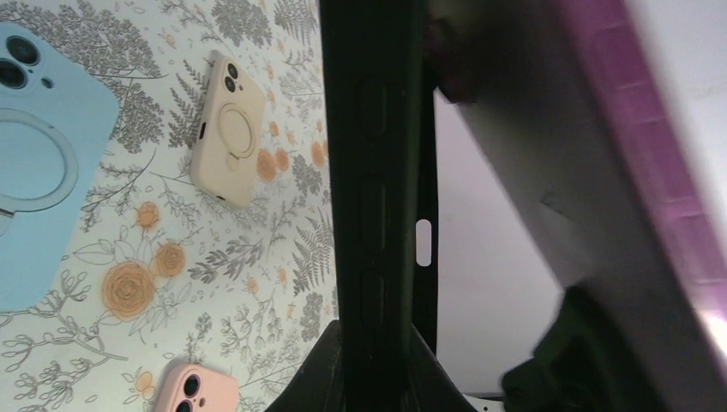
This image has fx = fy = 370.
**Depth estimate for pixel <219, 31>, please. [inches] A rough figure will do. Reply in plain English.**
Along the camera's viewing axis, pixel <219, 31> is 16 inches out.

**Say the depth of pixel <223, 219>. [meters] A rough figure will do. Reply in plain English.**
Looking through the camera, pixel <223, 219> is about 0.36 meters away.

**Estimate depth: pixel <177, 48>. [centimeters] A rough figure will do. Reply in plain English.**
Pixel <177, 48> appears at a camera distance of 33 centimeters.

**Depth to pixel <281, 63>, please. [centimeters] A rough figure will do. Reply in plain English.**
The range from the camera to pixel <281, 63> is 51 centimeters.

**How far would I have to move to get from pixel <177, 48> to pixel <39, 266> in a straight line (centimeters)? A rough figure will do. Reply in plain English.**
Pixel <177, 48> and pixel <39, 266> are 22 centimeters apart.

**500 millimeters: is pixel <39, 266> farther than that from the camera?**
Nope

